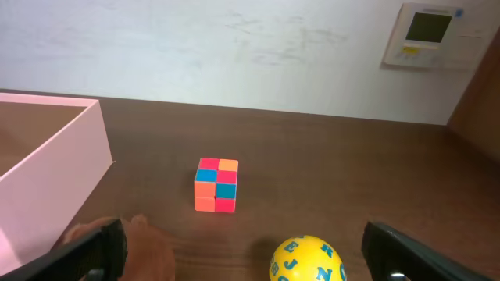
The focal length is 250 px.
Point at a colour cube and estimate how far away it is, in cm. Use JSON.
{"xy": [216, 179], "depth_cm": 30.7}
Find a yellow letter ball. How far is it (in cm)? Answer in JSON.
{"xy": [306, 258], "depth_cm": 20.7}
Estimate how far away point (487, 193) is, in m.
0.422
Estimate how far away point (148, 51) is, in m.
0.559
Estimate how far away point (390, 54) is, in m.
0.559
